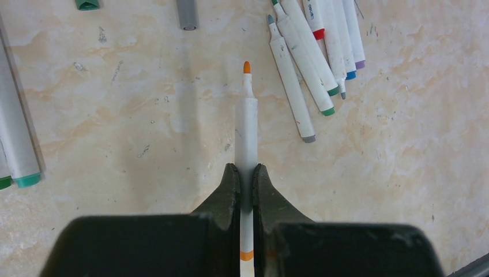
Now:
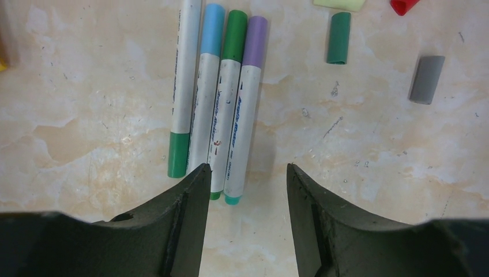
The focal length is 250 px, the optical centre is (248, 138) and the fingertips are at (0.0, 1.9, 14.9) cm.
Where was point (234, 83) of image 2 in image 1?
out of view
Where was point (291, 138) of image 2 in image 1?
[74, 96]
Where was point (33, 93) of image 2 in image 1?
out of view
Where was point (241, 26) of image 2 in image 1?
out of view
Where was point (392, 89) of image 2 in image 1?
[160, 23]
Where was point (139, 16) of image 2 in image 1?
out of view
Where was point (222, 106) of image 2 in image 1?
out of view
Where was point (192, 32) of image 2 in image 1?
out of view
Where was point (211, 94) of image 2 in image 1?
out of view
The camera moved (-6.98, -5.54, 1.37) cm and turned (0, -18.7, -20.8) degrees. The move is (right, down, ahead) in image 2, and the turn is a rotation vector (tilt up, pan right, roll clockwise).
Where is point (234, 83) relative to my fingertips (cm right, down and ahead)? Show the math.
In image 1: out of view, so can't triangulate
Depth by eye ≈ 15.7 cm
Right of the camera = (x − centre x) × depth ÷ focal length = (234 − 248) × 15.7 ÷ 250 = -0.9 cm
Down from the camera = (y − centre y) × depth ÷ focal length = (83 − 138) × 15.7 ÷ 250 = -3.5 cm
Offset = (right, down, depth) − fingertips = (-0.9, -3.5, 15.7) − (0.0, 1.9, 14.9) = (-0.9, -5.4, 0.8) cm
Between the fingers? no
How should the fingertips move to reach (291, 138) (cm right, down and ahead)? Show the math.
In image 1: (74, 96)
Lens distortion: small
Without the rotation = (74, 96) rotated by (0, 18.7, 20.8) degrees = (196, 64)
Disparity in x = 196 − 291 = -95 px
Pixels from centre = 196 − 248 = -52 px
Depth = (focal length × move right − pixels from centre × move ahead) ÷ disparity = (250 × (-6.98) − (-52) × 1.37) ÷ (-95) = (-1745 − (-71.24)) ÷ (-95) = -1673.76 ÷ (-95) = 17.6 cm
Right of the camera = (x − centre x) × depth ÷ focal length = (291 − 248) × 17.6 ÷ 250 = 3.0 cm
Down from the camera = (y − centre y) × depth ÷ focal length = (138 − 138) × 17.6 ÷ 250 = 0.0 cm
Offset = (right, down, depth) − fingertips = (3.0, 0.0, 17.6) − (0.0, 1.9, 14.9) = (3.0, -1.9, 2.7) cm
Between the fingers? no
